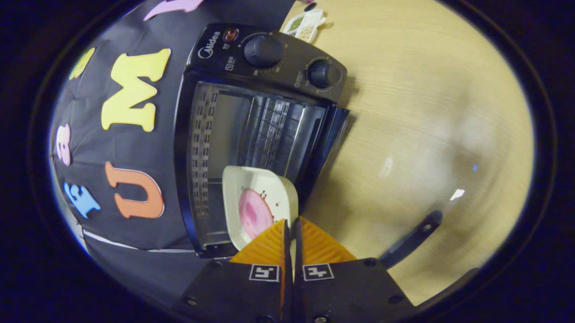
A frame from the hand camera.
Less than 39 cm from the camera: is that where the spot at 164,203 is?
no

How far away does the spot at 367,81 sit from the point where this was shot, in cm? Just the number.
17.8

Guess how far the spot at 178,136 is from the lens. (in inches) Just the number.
5.1

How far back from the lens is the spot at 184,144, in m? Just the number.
0.138

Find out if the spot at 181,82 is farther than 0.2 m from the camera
no

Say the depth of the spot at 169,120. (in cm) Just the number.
45.0

